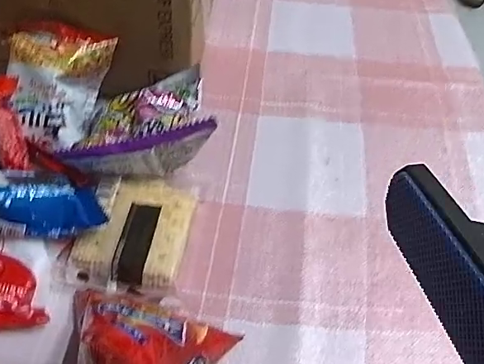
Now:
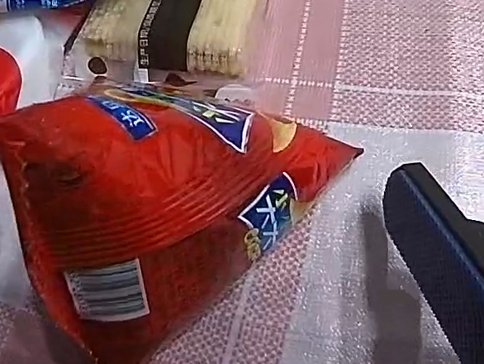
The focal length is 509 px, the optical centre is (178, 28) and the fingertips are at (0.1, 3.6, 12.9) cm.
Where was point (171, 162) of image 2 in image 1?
[151, 352]
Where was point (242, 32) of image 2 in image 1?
[176, 264]
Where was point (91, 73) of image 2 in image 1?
[78, 280]
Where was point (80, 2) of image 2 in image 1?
[72, 235]
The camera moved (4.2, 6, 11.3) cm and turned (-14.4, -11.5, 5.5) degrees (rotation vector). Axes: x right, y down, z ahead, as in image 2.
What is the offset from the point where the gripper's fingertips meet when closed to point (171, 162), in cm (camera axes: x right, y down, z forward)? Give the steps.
Same point in image 1: (151, 352)
Lens distortion: large, but it mostly cancels out here
With the camera's turn undone = (151, 352) rotated by (14.4, 11.5, -5.5) degrees = (274, 194)
Shift in x = 274 − 171 = 103 px
Pixels from centre = 274 − 178 = 96 px
Depth = (focal length × move right − pixels from centre × move ahead) / shift = (509 × 4.2 − 96 × 11.3) / 103 = (2137.8 − 1084.8) / 103 = 1053 / 103 = 10.2 cm
Right of the camera = (x − centre x) × depth / focal length = (171 − 178) × 10.2 / 509 = -0.1 cm
Down from the camera = (y − centre y) × depth / focal length = (162 − 28) × 10.2 / 509 = 2.7 cm
Offset = (right, down, depth) − fingertips = (-0.1, 2.7, 10.2) − (0.1, 3.6, 12.9) = (-0.2, -0.9, -2.7) cm
Between the fingers? maybe
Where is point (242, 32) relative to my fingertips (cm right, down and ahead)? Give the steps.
Same point in image 1: (176, 264)
Lens distortion: too large to triangulate
Depth by eye ≈ 17.2 cm
Right of the camera = (x − centre x) × depth / focal length = (242 − 178) × 17.2 / 509 = 2.2 cm
Down from the camera = (y − centre y) × depth / focal length = (32 − 28) × 17.2 / 509 = 0.1 cm
Offset = (right, down, depth) − fingertips = (2.2, 0.1, 17.2) − (0.1, 3.6, 12.9) = (2.1, -3.5, 4.3) cm
Between the fingers? no
